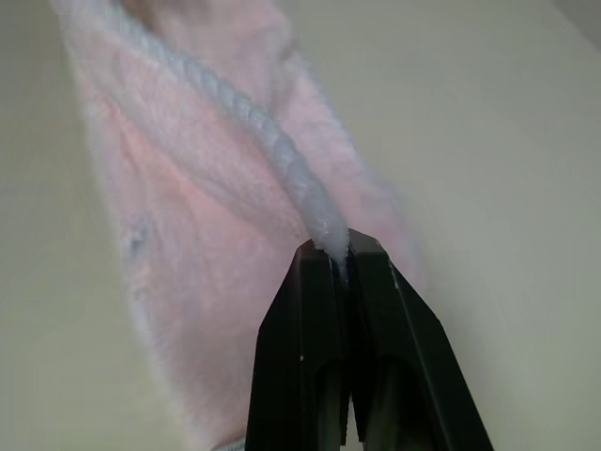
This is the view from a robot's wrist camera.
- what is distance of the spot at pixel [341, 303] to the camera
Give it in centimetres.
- 7 cm
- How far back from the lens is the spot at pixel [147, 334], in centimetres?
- 13 cm
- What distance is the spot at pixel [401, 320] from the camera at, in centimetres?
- 6 cm
